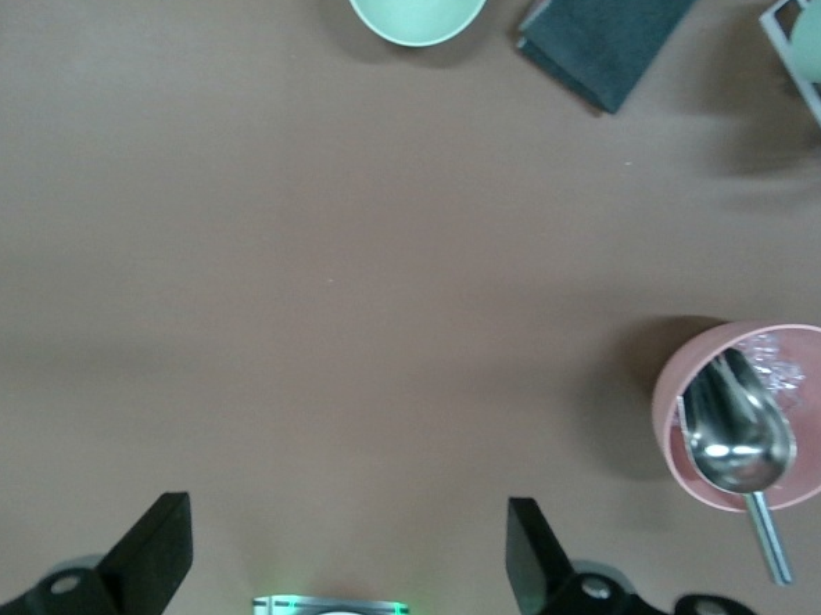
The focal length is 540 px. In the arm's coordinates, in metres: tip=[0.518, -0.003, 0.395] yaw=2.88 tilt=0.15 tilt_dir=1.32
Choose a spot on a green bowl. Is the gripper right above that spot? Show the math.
Green bowl: pixel (411, 13)
Where the gripper would land: (373, 268)
Gap right in the picture ~ 0.036 m
Gap up in the picture ~ 0.232 m
Picture right, in the arm's axes = (cos(yaw), sin(yaw)) = (cos(2.88), sin(2.88)) = (-0.966, 0.259)
Picture up, in the arm's axes = (-sin(yaw), cos(yaw)) = (-0.259, -0.966)
Move = gap right * picture right + gap up * picture up = 0.036 * (-0.966, 0.259) + 0.232 * (-0.259, -0.966) = (-0.095, -0.215) m
New position = tip + move = (0.518, -0.003) + (-0.095, -0.215) = (0.423, -0.218) m
Distance to move = sqrt((-0.095)**2 + (-0.215)**2) = 0.235 m
Lined up (within 0.02 m)? 0.235 >= 0.02, so no
